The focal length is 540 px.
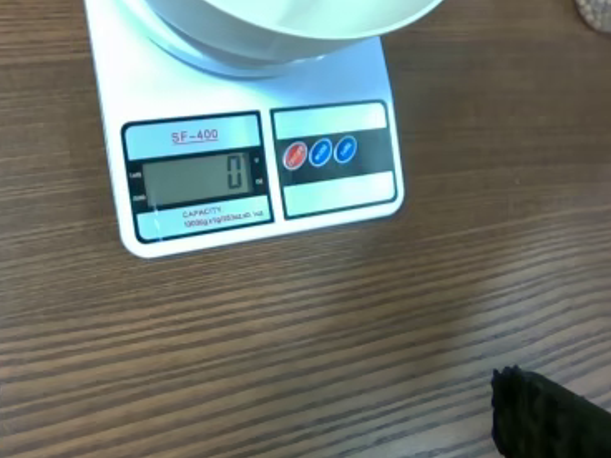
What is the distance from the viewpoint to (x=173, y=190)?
9.58 inches

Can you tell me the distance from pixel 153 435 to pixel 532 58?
326 mm

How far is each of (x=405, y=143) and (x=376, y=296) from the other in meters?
0.091

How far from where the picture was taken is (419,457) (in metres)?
0.303

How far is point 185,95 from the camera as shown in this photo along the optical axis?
0.802 ft

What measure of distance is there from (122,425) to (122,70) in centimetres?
16.1

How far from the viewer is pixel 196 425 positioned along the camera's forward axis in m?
0.256

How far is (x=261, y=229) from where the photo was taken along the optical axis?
0.263 meters

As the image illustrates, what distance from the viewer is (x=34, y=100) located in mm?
238

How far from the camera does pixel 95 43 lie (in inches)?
9.12

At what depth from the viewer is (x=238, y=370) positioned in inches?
10.50

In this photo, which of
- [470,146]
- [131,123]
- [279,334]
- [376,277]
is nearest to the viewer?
[131,123]

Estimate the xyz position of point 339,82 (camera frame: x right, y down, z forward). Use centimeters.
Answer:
(1.7, -7.6, 27.9)

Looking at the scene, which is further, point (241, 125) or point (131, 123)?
point (241, 125)

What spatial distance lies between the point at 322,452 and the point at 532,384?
20.8cm

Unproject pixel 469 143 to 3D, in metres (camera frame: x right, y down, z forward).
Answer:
(0.099, -0.053, 0.338)

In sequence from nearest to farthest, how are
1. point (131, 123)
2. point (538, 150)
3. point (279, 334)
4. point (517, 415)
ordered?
point (517, 415) < point (131, 123) < point (279, 334) < point (538, 150)

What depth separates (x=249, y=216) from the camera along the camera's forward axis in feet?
0.854

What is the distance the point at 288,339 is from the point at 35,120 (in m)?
0.163

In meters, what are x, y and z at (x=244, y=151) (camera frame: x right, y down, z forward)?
(-0.030, -0.037, 0.258)

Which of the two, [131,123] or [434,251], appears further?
[434,251]

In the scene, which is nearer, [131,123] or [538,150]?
[131,123]

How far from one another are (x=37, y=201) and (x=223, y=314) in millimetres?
103
